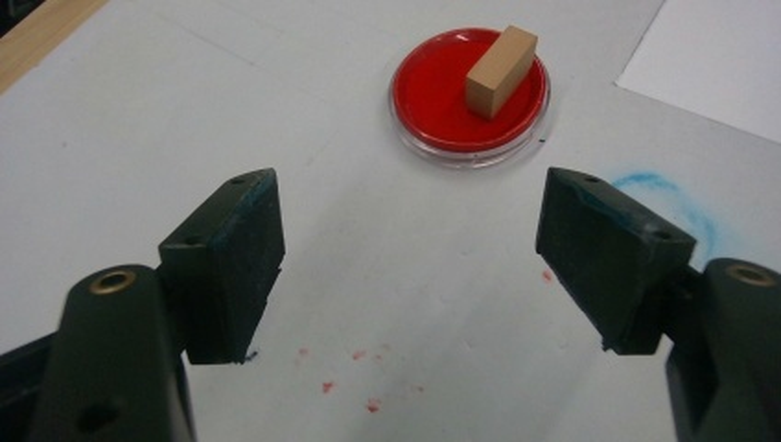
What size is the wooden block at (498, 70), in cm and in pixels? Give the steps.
Real size ≈ 4.1 cm
Edge pixels: (470, 109), (527, 33)
Size in the image = √((527 − 470)² + (109 − 33)²) = 95 px
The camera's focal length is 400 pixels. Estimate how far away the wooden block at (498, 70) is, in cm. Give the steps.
Depth = focal length × real size ÷ size in the image = 400 × 4.1 ÷ 95 = 17.3 cm
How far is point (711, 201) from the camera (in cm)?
17.4
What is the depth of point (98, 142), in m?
0.25
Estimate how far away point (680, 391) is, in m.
0.07
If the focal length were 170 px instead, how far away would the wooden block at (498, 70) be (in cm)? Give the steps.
Depth = focal length × real size ÷ size in the image = 170 × 4.1 ÷ 95 = 7.3 cm
